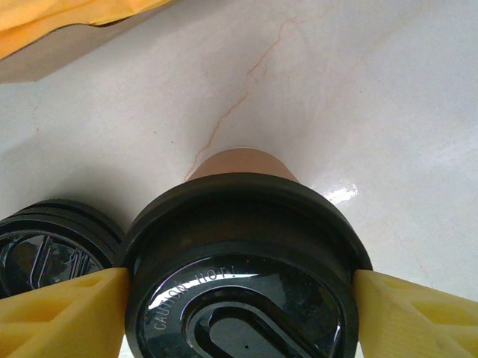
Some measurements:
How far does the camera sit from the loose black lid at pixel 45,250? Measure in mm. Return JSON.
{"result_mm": 167}
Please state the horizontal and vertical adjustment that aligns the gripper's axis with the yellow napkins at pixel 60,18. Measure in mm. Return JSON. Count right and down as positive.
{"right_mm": -68, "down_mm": -77}
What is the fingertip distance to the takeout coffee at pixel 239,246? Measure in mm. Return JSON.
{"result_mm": 27}
